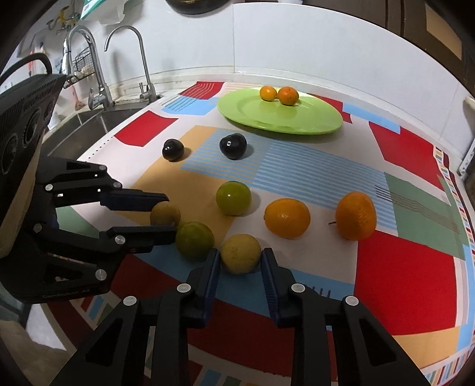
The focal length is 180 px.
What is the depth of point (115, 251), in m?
0.09
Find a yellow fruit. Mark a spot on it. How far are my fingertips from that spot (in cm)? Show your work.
Where the fingertips would meet: pixel (241, 254), depth: about 12.9 cm
Yellow fruit: pixel (240, 253), depth: about 10.9 cm
Ahead = object depth - fingertip depth = 10.9 - 12.9 = -2.0 cm
Right of the fingertips: about -0.1 cm
Down from the fingertips: about -0.7 cm
Distance = sqrt(ahead^2 + right^2 + down^2) = sqrt((-2.0)^2 + (-0.1)^2 + (-0.7)^2) = 2.1 cm
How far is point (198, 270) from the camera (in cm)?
9.2
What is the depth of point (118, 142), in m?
0.24
